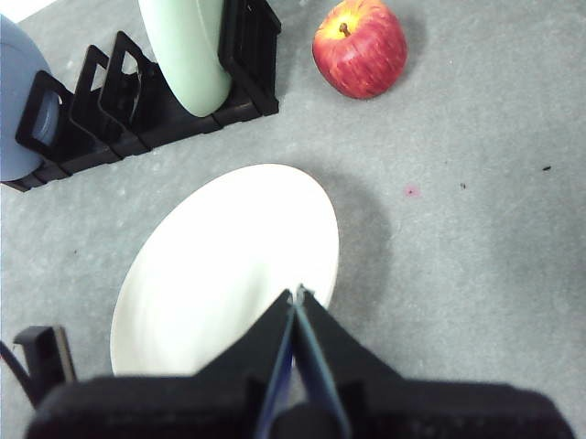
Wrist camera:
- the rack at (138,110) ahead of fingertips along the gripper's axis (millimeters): 377
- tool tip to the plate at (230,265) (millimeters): 241
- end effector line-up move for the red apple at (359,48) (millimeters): right by 45, up by 79
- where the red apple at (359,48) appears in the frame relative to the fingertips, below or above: above
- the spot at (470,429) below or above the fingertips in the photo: below
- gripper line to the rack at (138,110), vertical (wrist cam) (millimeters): up by 16
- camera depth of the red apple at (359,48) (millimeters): 312
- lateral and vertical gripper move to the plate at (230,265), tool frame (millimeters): left by 62, down by 99
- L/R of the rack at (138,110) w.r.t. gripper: left
